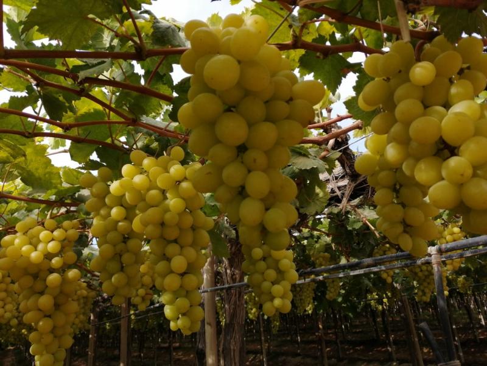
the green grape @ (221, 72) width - 0.021 m
